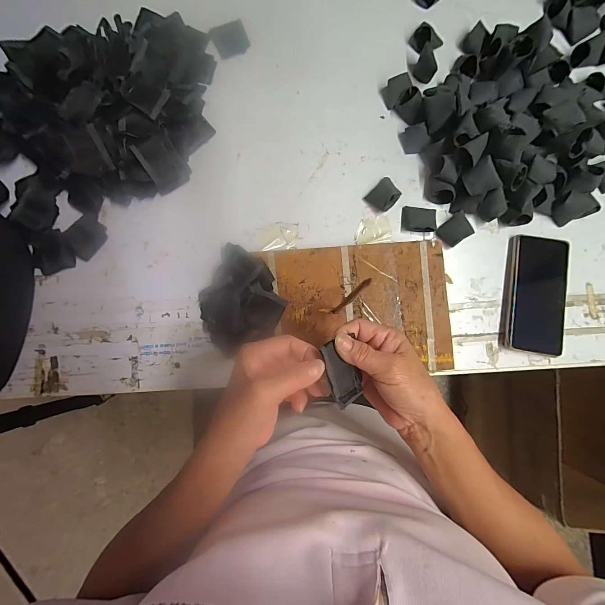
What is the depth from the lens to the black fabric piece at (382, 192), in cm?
42.9
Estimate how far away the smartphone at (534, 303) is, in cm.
41.8
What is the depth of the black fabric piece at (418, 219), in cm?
42.3
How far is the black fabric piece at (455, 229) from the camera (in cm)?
42.1
